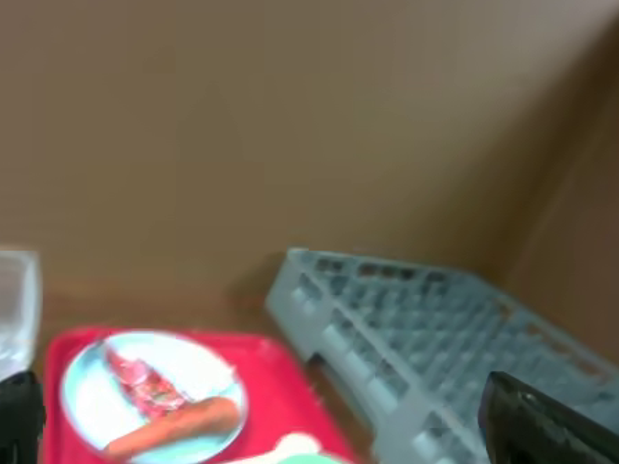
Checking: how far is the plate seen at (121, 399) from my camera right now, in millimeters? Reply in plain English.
Along the camera's viewing axis, the plate seen at (121, 399) is 433 millimetres out.
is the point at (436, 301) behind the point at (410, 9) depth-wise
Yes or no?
yes
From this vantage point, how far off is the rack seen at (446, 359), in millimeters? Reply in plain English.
Looking through the camera, the rack seen at (446, 359) is about 690 millimetres away.
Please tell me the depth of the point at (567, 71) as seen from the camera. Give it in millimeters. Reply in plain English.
The point at (567, 71) lies at roughly 863 millimetres from the camera.
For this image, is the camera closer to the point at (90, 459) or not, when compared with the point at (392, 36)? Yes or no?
yes
